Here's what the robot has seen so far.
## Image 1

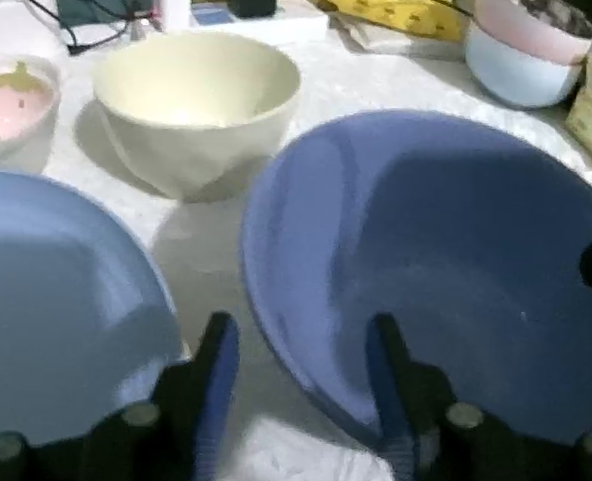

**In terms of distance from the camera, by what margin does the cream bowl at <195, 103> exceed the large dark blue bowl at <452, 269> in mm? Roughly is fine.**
Approximately 76mm.

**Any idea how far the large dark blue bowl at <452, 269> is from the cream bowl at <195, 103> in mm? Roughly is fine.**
Approximately 199mm.

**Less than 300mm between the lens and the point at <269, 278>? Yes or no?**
Yes.

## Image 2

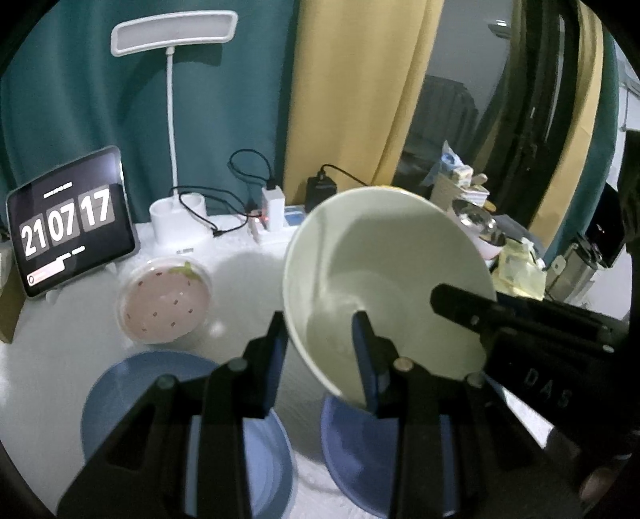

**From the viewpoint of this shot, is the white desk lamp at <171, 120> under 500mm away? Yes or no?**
Yes.

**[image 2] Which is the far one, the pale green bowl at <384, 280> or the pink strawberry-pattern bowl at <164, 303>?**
The pink strawberry-pattern bowl.

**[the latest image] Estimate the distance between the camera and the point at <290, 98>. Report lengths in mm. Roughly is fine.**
Approximately 331mm.

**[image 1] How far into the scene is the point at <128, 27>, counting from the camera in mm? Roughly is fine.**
Approximately 413mm.

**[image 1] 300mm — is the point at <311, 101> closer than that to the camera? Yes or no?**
No.

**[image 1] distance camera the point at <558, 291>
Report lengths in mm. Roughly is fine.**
Approximately 193mm.

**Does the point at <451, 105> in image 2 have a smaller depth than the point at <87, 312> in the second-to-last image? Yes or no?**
No.

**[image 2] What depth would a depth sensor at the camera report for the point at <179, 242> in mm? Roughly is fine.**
Approximately 336mm.

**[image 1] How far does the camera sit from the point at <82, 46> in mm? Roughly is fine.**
Approximately 379mm.

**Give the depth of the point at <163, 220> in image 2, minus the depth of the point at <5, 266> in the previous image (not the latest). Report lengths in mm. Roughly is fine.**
115mm.

